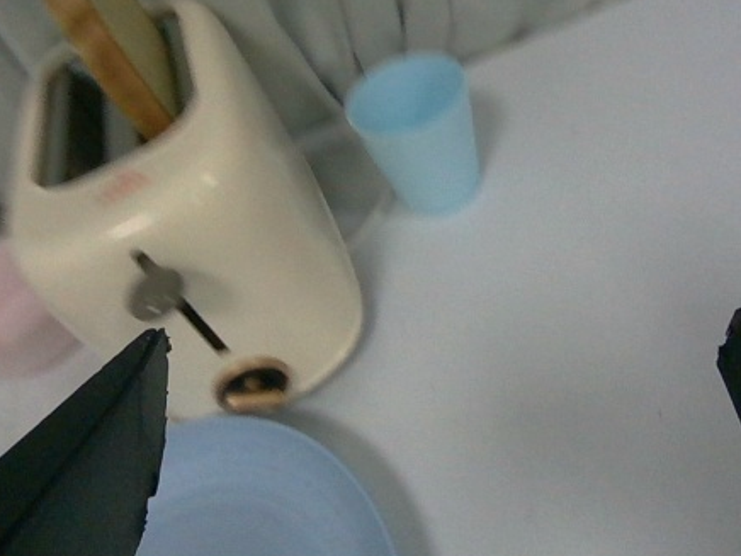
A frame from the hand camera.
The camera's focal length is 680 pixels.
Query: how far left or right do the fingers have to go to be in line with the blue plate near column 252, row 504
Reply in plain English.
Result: The left/right gap between the gripper fingers and the blue plate measures 6.3 cm to the left.
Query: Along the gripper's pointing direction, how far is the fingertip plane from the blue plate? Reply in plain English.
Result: The approach-axis offset between the TCP and the blue plate is 13.5 cm.
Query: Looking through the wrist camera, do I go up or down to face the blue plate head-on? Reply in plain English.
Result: Going by the hand-eye camera, the hand must shift toward the blue plate down.
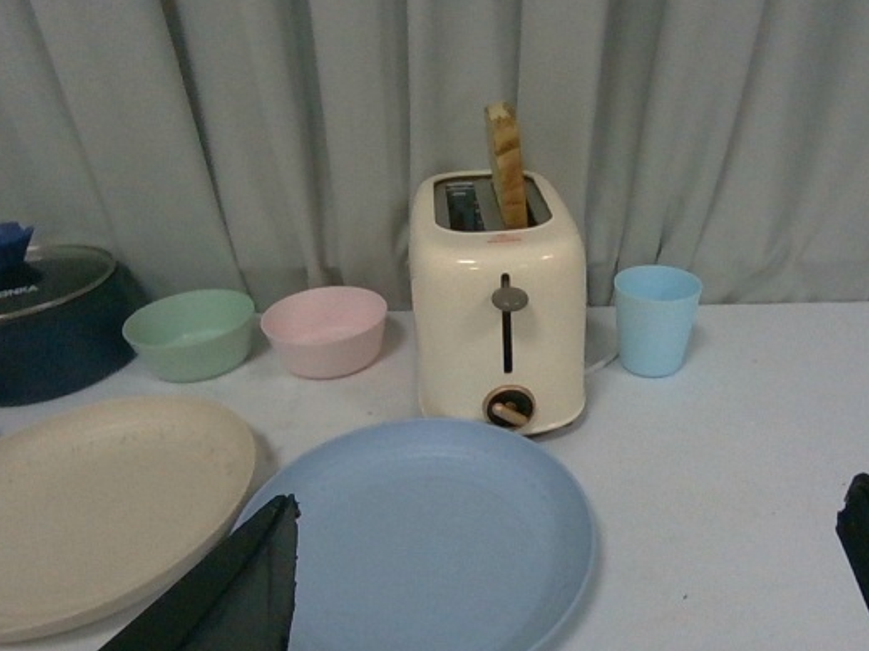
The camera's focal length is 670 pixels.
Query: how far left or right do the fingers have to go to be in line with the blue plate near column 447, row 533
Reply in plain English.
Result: The left/right gap between the gripper fingers and the blue plate measures 3.5 cm to the left.
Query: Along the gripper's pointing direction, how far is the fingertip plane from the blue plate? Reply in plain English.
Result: The approach-axis offset between the TCP and the blue plate is 24.3 cm.
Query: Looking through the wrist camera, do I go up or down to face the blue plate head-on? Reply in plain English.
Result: Going by the hand-eye camera, the hand must shift toward the blue plate down.
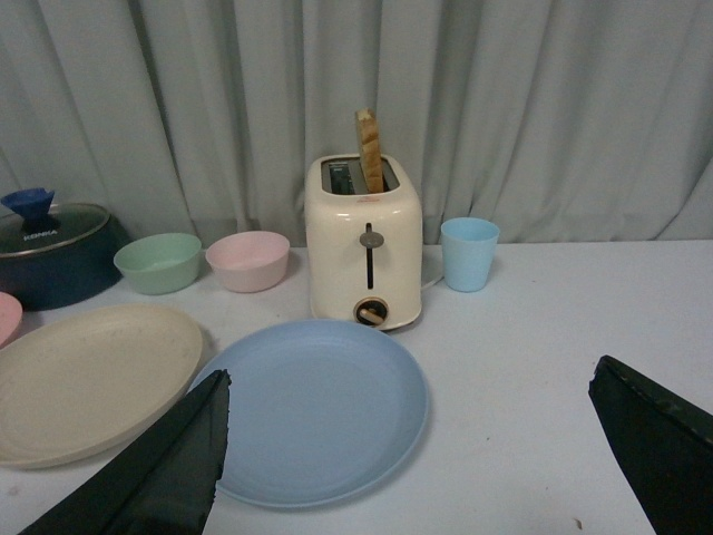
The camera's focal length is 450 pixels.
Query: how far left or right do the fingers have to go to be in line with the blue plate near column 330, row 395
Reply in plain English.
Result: The left/right gap between the gripper fingers and the blue plate measures 3.5 cm to the left.
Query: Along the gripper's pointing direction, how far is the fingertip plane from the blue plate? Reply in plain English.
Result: The approach-axis offset between the TCP and the blue plate is 24.3 cm.
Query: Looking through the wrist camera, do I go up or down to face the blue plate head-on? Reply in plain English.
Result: Going by the hand-eye camera, the hand must shift toward the blue plate down.
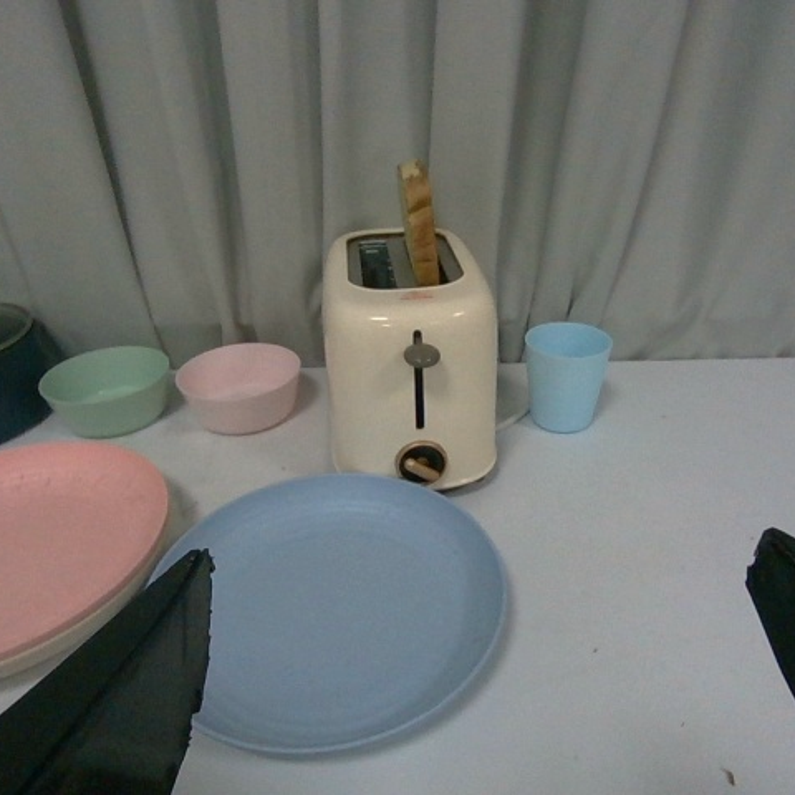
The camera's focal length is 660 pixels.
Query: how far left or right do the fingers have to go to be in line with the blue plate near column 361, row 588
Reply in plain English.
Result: The left/right gap between the gripper fingers and the blue plate measures 3.5 cm to the left.
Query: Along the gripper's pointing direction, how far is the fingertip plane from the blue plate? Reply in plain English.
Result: The approach-axis offset between the TCP and the blue plate is 24.3 cm.
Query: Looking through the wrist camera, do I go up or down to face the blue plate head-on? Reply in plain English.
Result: Going by the hand-eye camera, the hand must shift toward the blue plate down.
